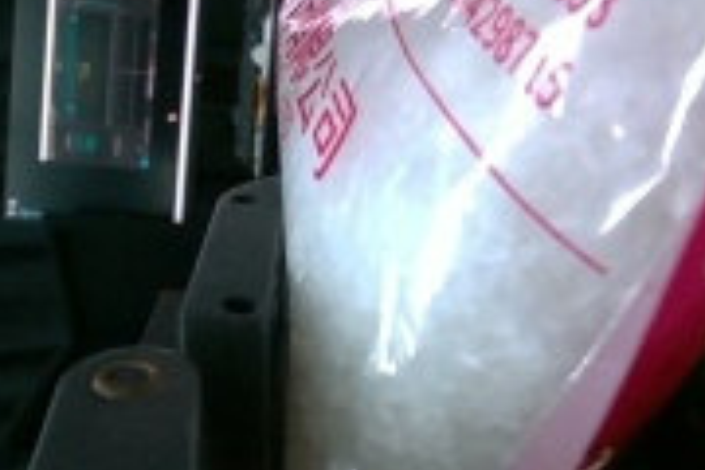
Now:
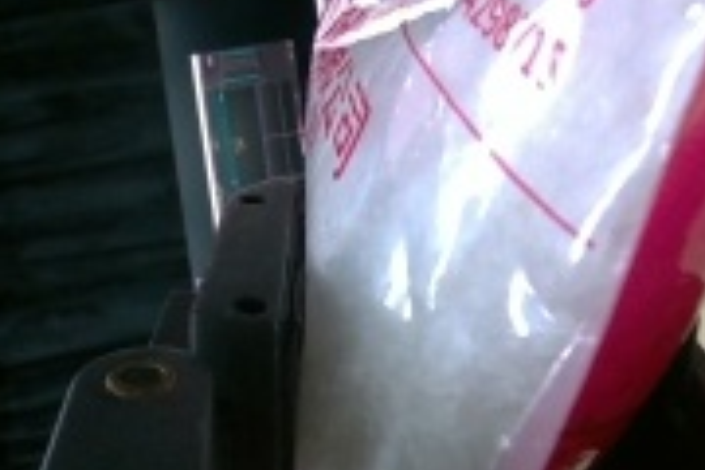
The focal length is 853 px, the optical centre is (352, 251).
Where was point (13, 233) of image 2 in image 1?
out of view
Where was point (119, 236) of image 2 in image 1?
out of view
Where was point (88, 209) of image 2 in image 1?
out of view
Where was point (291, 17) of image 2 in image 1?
out of view
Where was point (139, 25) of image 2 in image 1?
out of view
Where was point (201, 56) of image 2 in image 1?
out of view
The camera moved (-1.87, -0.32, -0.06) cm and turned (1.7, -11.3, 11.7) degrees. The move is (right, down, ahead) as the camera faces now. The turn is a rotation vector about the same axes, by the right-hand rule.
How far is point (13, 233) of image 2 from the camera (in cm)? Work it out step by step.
In image 1: out of view, so can't triangulate
Depth by eye ≈ 335.1 cm
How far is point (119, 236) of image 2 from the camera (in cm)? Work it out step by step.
In image 1: out of view, so can't triangulate
Depth by eye ≈ 332.5 cm
